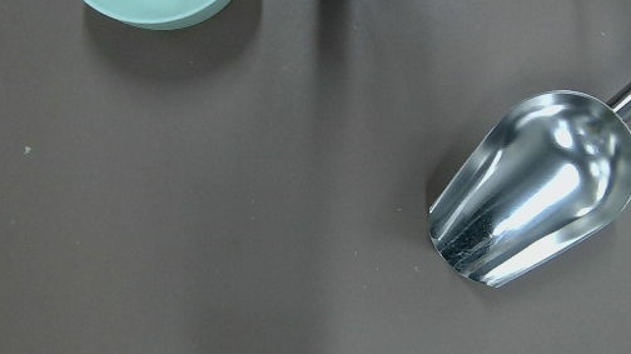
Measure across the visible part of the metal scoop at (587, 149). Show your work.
Actual span ≈ 8.9 cm
Endpoints: (553, 92), (623, 208)
Span in pixels = √((623 − 553)² + (208 − 92)²) = 135 px
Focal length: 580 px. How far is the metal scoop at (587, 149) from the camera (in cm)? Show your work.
Distance from the camera = focal length × actual span / span in pixels = 580 × 8.9 / 135 = 38.2 cm
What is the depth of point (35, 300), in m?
0.405
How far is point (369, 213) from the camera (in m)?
0.417
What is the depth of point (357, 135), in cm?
42.7
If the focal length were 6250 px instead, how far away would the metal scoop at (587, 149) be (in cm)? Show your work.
Distance from the camera = focal length × actual span / span in pixels = 6250 × 8.9 / 135 = 412.0 cm
